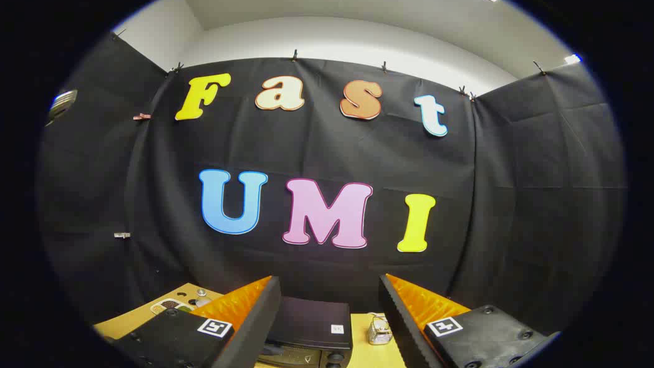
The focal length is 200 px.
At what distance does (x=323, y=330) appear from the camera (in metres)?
0.352

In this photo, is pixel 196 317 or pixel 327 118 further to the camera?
pixel 327 118

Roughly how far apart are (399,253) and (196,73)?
1623mm

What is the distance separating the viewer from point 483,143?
874mm

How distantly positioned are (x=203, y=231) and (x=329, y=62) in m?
1.158

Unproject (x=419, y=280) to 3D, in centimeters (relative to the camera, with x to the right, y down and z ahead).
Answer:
(43.9, 51.8, 79.5)

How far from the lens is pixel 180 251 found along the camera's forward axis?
0.752m

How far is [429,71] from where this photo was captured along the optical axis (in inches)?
37.98

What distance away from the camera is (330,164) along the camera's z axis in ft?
2.790

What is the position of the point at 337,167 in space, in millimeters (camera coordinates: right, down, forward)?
(44, -80, 850)

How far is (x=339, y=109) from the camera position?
0.890 metres

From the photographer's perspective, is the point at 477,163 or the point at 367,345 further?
the point at 477,163

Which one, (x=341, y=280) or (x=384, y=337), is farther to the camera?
(x=341, y=280)

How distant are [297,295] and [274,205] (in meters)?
0.471

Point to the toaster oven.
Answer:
(310, 341)

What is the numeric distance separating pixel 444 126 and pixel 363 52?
26.58 inches

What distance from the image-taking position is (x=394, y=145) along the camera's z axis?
34.60 inches

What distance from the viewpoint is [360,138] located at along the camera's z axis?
875mm
